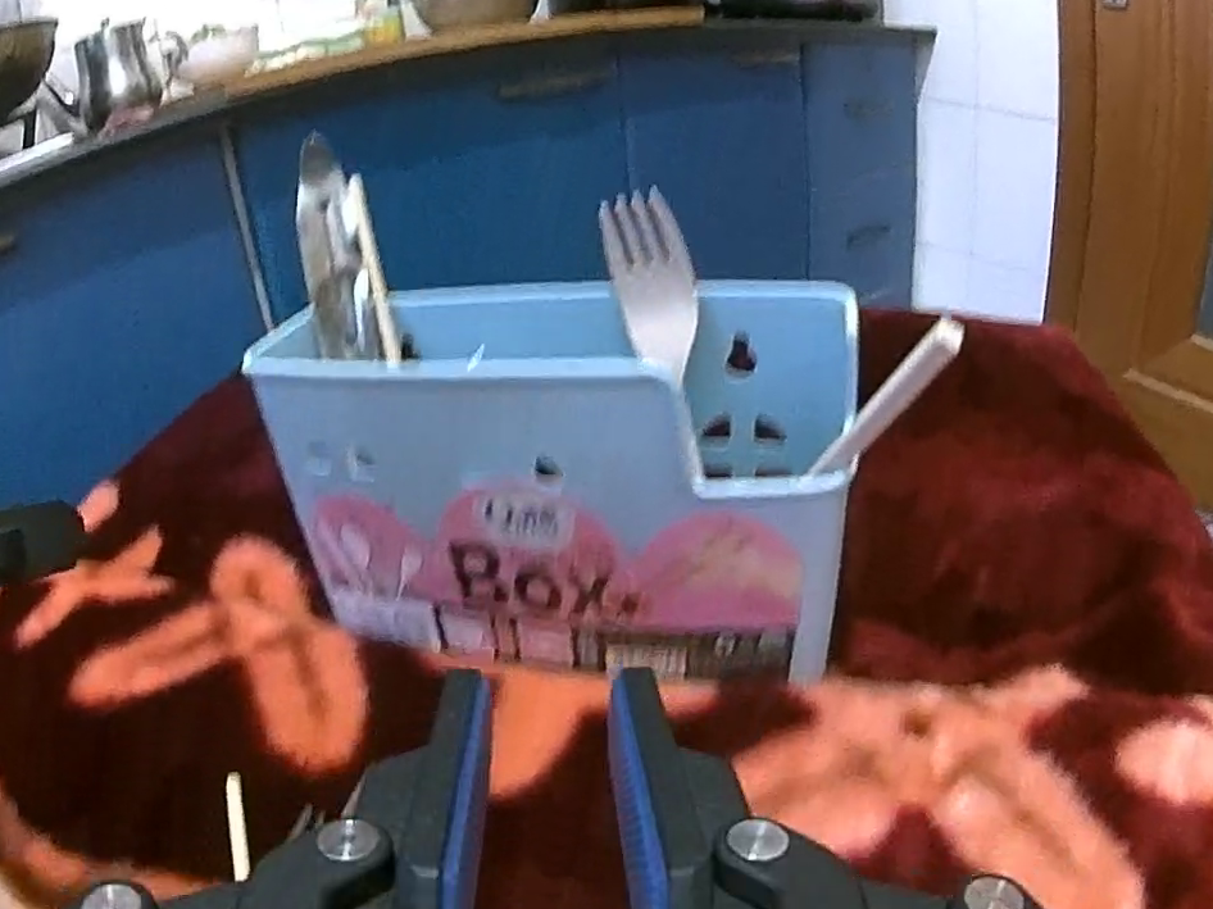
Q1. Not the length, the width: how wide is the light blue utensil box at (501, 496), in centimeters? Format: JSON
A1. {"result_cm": 12.9}

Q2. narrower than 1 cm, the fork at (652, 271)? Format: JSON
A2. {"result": false}

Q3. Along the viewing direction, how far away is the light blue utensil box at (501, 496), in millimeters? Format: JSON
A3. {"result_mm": 230}

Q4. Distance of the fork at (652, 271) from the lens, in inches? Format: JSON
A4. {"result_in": 9.5}

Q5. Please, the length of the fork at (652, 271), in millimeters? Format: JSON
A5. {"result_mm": 59}

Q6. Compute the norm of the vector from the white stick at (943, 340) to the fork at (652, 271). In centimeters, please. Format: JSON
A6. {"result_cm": 10.4}

